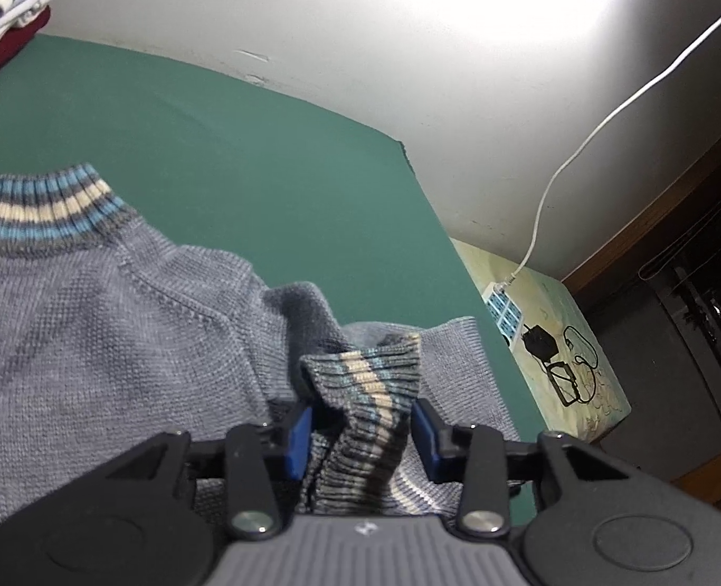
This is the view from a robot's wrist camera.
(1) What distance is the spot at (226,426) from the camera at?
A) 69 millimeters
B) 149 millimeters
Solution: B) 149 millimeters
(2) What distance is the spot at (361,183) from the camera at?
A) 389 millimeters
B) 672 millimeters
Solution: A) 389 millimeters
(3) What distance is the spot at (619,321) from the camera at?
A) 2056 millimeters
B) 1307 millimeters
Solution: A) 2056 millimeters
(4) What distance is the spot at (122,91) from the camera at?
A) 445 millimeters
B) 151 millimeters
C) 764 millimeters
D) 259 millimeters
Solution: D) 259 millimeters
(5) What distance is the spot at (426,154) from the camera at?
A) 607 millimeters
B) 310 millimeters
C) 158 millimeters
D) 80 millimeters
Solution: A) 607 millimeters
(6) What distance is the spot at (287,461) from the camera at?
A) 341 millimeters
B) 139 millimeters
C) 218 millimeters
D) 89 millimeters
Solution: D) 89 millimeters
